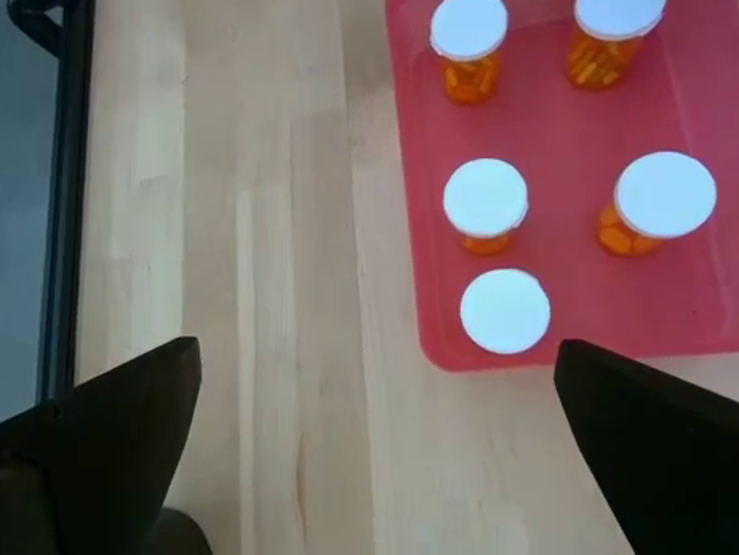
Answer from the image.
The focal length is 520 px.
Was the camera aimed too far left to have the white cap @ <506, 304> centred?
yes
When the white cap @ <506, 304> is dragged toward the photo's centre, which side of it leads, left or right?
left
